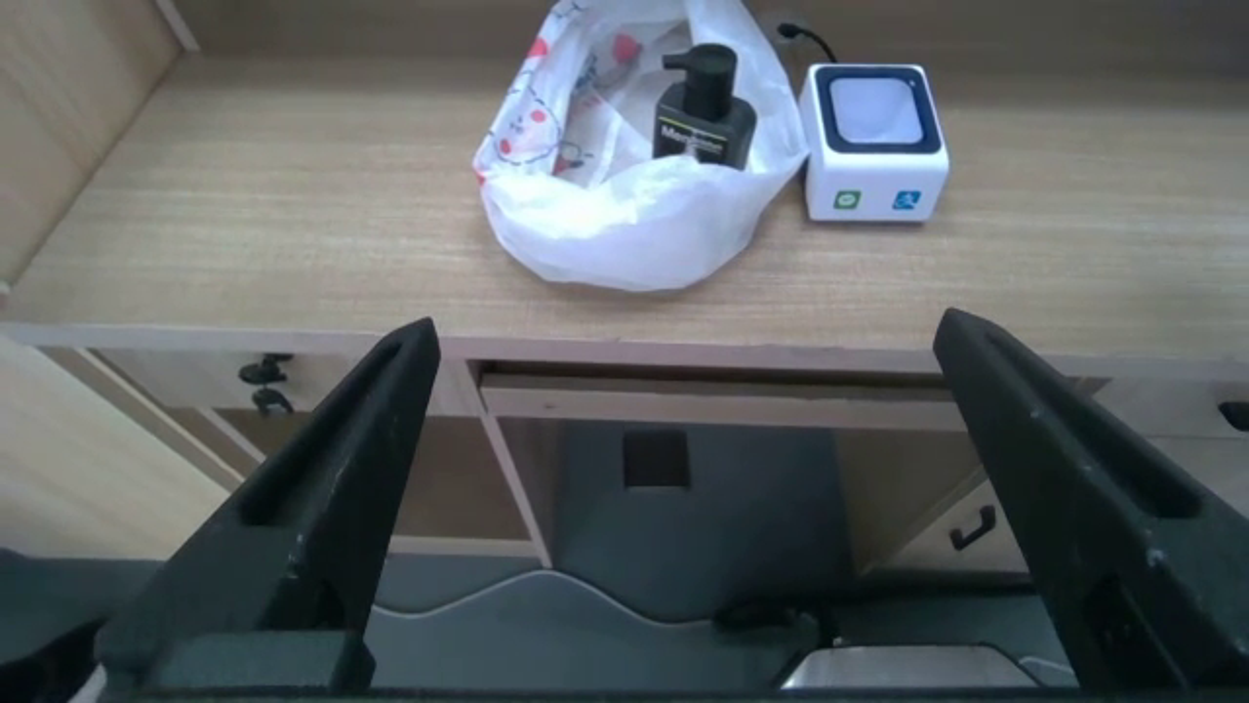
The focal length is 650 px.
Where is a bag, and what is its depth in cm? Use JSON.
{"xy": [613, 217], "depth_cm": 41.1}
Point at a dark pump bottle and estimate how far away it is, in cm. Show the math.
Pixel: (705, 118)
Endpoints: (662, 97), (754, 110)
Apparent span = sqrt((754 - 662)**2 + (110 - 97)**2) = 93 px
Physical span ~ 6.2 cm
Distance from the camera = focal length * physical span / apparent span = 650 * 6.2 / 93 = 43.3 cm
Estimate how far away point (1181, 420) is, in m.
0.543
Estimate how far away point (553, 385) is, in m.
0.538
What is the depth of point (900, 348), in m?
0.444
